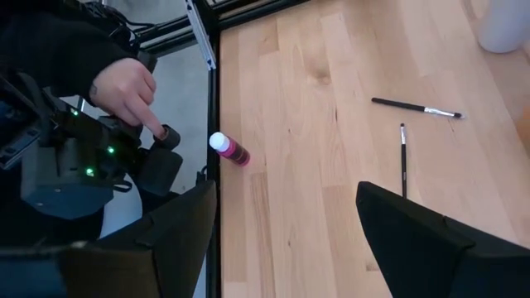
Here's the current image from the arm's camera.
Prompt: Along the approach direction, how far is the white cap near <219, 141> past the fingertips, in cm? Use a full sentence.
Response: In the gripper's forward direction, the gap from the tips to the white cap near <219, 141> measures 30.7 centimetres.

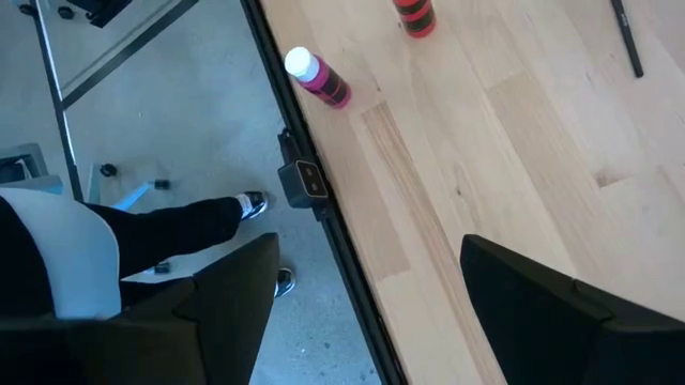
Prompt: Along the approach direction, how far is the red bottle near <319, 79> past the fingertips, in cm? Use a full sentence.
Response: In the gripper's forward direction, the gap from the tips to the red bottle near <319, 79> measures 25.9 centimetres.

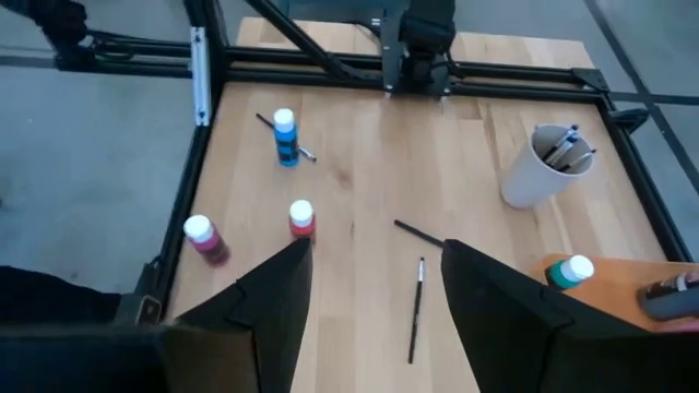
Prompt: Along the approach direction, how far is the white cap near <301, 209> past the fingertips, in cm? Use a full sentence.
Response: In the gripper's forward direction, the gap from the tips to the white cap near <301, 209> measures 28.8 centimetres.

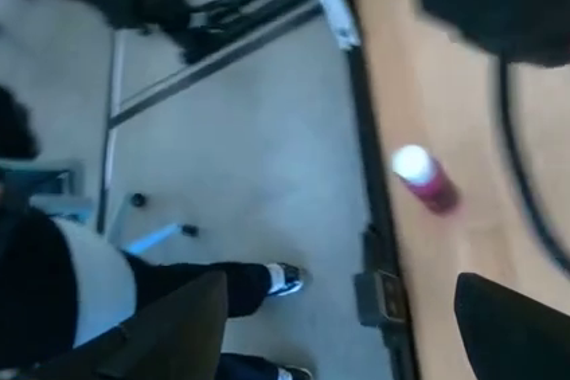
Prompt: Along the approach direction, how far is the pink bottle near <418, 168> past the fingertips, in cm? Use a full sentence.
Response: In the gripper's forward direction, the gap from the tips to the pink bottle near <418, 168> measures 23.7 centimetres.

